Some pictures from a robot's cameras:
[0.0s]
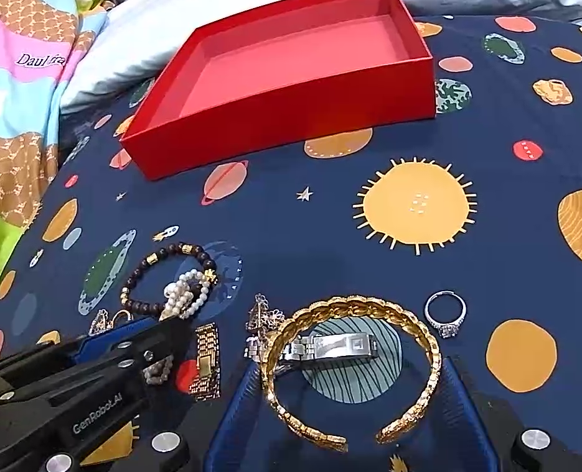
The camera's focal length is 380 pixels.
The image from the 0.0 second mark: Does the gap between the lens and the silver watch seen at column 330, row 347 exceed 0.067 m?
yep
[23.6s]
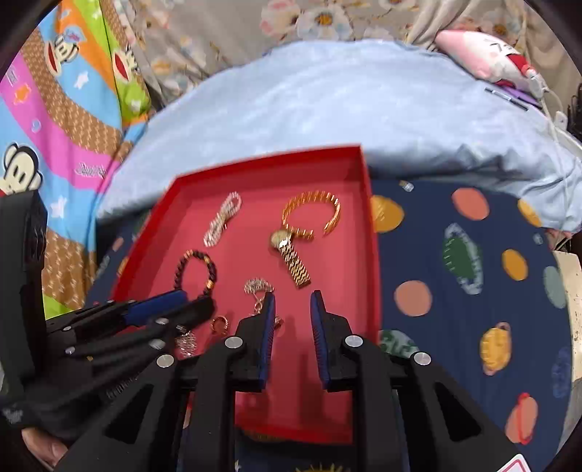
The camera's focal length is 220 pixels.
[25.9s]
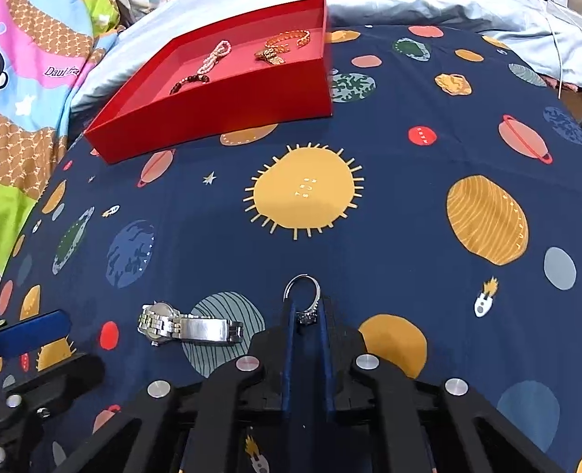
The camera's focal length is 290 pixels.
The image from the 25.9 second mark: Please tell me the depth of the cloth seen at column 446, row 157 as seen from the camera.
~0.157 m
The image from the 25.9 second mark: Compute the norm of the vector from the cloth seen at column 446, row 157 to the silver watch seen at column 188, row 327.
~0.177 m
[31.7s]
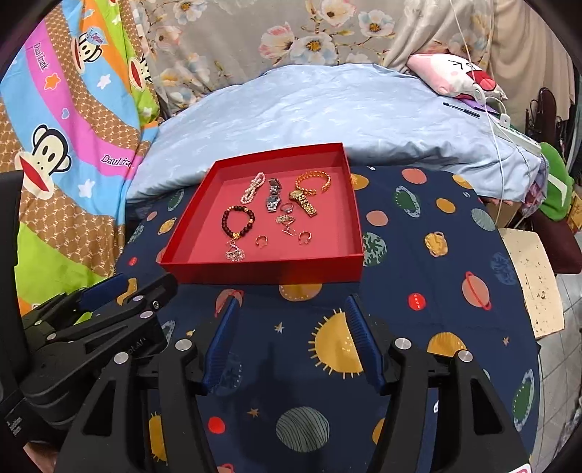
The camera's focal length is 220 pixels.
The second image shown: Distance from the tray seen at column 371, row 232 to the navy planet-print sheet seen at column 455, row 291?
~0.092 m
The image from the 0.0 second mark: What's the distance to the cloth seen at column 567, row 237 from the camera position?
~0.169 m
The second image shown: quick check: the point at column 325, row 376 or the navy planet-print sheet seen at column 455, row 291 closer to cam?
the point at column 325, row 376
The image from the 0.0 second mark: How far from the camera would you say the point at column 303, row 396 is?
~0.170 m
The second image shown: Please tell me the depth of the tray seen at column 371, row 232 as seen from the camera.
~0.144 m
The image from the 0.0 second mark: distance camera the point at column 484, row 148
~0.225 m
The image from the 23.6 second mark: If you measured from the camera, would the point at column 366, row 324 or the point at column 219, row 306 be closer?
the point at column 366, row 324
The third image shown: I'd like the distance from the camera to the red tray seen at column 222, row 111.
~0.202 m
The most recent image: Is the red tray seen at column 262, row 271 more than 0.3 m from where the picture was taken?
nope
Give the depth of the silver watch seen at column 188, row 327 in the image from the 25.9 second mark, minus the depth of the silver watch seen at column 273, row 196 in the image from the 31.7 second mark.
-0.222 m
